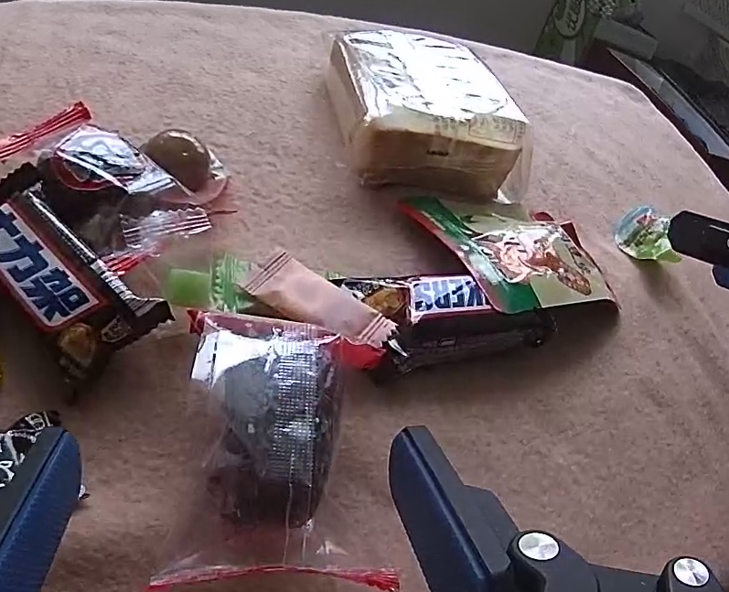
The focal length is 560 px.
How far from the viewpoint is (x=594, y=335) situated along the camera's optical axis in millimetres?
228

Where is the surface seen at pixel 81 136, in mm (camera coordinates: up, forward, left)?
(55, 168, 94)

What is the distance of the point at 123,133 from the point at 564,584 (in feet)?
0.739

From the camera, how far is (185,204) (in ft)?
0.555

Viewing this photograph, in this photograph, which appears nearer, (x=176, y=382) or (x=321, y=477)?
(x=321, y=477)

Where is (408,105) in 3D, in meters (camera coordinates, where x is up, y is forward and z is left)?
(0.082, 0.235, -0.021)

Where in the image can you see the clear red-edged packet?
(270,440)

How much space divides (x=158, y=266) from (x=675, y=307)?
254 millimetres

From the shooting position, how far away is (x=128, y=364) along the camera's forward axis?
14.7 centimetres

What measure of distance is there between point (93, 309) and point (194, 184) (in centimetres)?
8.4

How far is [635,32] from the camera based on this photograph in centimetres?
86.7

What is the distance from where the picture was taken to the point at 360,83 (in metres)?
0.251

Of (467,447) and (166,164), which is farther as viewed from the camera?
(166,164)

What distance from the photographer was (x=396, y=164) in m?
0.237

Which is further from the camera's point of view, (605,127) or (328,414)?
(605,127)

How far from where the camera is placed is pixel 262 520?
11.2 cm

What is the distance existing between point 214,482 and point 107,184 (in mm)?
98

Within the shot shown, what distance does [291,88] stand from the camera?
0.281 meters
